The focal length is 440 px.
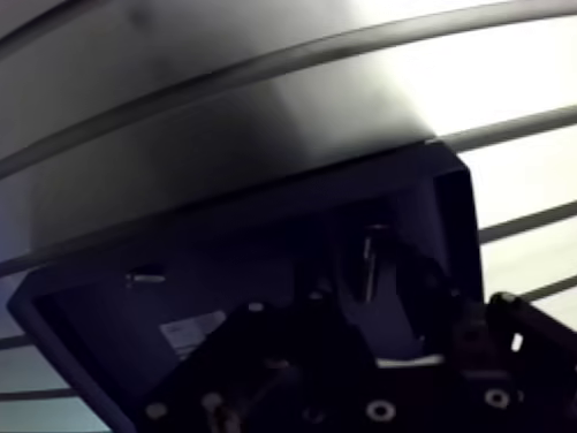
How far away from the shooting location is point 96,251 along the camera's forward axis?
0.620ft

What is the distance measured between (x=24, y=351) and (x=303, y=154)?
21.4 cm

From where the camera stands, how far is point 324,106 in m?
0.167

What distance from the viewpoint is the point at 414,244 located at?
19.0cm

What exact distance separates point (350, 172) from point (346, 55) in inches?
1.80

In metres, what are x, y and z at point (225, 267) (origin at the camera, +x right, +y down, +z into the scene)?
(-0.028, 0.023, 0.193)

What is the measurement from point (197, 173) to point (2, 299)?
0.488 ft

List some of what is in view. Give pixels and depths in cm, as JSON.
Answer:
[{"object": "small screw", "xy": [149, 278], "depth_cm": 18.9}]

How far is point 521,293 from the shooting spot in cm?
21.3

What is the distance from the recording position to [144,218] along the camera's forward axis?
19.0 centimetres

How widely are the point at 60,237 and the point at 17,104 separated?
0.222ft

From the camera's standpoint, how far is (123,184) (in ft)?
0.596

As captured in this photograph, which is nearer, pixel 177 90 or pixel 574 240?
pixel 177 90

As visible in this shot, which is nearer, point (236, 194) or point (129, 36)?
point (129, 36)

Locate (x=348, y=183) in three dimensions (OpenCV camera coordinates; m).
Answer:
(0.022, -0.012, 0.165)

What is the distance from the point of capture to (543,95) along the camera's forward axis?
162 mm

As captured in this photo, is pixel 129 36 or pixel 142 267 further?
pixel 142 267

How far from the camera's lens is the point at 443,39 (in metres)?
0.154
